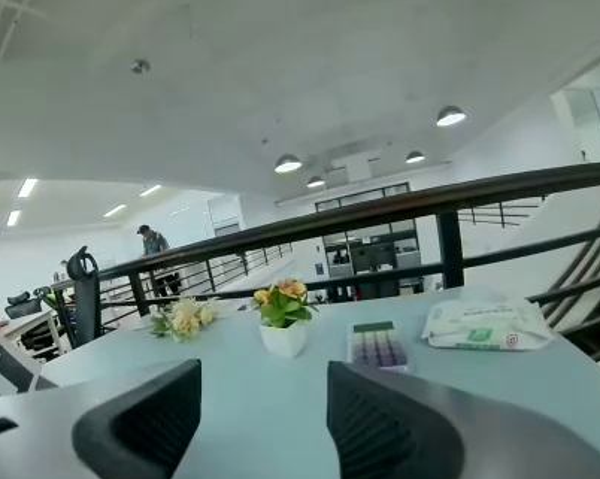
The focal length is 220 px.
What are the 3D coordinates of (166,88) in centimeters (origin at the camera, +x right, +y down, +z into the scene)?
(-172.9, -210.8, 243.0)

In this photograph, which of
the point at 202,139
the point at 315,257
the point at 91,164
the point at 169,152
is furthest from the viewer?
the point at 315,257

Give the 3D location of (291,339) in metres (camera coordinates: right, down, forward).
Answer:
(-0.011, 0.174, 0.370)

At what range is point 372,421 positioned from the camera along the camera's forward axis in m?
0.065

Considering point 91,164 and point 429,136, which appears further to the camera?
point 429,136

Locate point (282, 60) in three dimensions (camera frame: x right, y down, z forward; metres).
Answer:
(-0.161, -2.583, 2.800)

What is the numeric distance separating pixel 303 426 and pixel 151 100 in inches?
146.91

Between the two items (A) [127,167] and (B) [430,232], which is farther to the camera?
(B) [430,232]

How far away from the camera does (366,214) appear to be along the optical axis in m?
0.664

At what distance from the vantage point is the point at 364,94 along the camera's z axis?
12.775 ft

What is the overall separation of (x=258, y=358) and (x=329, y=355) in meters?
0.133

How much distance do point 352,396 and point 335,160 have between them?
20.660ft

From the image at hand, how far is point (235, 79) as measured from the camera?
2847mm

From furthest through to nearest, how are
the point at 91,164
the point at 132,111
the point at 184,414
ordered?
the point at 132,111, the point at 91,164, the point at 184,414

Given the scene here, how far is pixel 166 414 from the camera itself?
0.179 ft

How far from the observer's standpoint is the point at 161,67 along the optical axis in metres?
2.073

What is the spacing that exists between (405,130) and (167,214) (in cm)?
612.8

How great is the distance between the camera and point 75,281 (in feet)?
2.979

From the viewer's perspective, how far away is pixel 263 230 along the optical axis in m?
0.755

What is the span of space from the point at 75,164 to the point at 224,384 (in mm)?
2849

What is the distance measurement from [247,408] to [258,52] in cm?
358.4

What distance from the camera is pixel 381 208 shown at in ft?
2.139

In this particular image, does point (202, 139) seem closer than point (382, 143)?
Yes
